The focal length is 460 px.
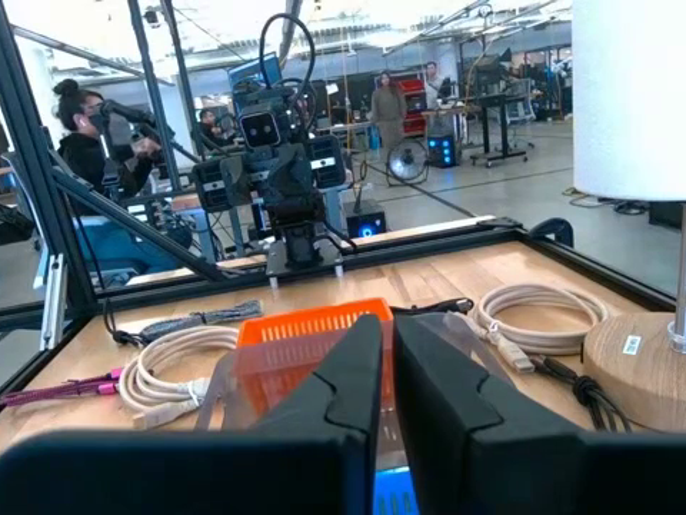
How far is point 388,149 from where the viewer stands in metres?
4.799

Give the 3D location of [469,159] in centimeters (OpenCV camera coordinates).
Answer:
(142.1, -110.1, 520.3)

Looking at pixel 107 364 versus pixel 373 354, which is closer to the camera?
pixel 373 354

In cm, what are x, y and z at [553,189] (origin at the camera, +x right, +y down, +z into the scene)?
(194.1, -62.6, 425.0)

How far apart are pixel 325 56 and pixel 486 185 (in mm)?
2065

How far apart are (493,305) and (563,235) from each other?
10.76 inches

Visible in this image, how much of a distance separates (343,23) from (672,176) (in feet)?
15.769

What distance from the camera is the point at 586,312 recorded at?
1.669 ft

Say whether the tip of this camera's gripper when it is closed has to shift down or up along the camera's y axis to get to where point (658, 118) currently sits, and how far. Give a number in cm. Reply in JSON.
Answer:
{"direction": "up", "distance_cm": 10.0}

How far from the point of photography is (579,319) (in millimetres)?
500

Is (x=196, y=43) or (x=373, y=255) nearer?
(x=373, y=255)

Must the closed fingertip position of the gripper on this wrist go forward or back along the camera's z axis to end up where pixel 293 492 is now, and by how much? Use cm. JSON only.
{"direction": "back", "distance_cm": 7.5}

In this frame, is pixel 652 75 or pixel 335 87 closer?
pixel 652 75

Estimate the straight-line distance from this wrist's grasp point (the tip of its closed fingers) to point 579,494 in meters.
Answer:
0.072

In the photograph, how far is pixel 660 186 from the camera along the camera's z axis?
0.915 ft

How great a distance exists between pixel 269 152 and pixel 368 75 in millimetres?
4480

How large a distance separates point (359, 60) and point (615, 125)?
4.770 m

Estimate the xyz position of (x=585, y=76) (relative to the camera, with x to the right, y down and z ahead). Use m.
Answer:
(0.166, -0.124, 0.315)

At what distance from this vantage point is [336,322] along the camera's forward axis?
0.475 m

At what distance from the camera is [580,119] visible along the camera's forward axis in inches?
12.96

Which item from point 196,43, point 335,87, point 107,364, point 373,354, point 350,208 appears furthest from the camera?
point 335,87

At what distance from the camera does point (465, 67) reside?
4.814 metres

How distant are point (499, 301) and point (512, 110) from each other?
5.003 m

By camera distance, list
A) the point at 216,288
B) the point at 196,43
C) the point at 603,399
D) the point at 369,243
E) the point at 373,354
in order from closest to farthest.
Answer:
the point at 373,354, the point at 603,399, the point at 216,288, the point at 369,243, the point at 196,43

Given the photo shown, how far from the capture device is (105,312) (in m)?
0.736

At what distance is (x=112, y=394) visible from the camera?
1.643 ft

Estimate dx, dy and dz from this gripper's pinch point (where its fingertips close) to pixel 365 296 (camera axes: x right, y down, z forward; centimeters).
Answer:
(2.0, 3.7, 54.9)
